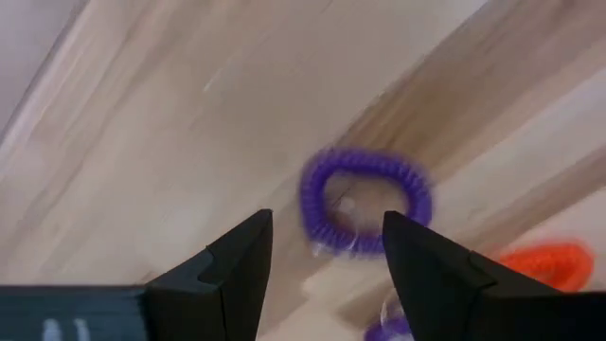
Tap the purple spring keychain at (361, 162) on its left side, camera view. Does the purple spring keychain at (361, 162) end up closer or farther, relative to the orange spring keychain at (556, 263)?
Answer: closer
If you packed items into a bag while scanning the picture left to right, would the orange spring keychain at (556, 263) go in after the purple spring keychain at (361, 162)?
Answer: yes
